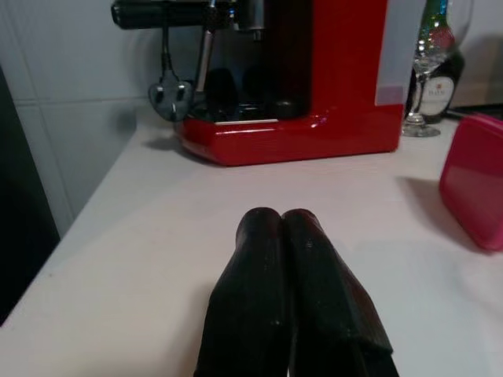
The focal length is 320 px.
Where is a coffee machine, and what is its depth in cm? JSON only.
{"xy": [320, 94], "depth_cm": 31.5}
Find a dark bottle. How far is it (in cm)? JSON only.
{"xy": [441, 86], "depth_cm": 43.7}
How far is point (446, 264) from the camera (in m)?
0.172
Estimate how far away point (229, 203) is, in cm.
24.8
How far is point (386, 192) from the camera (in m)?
0.257
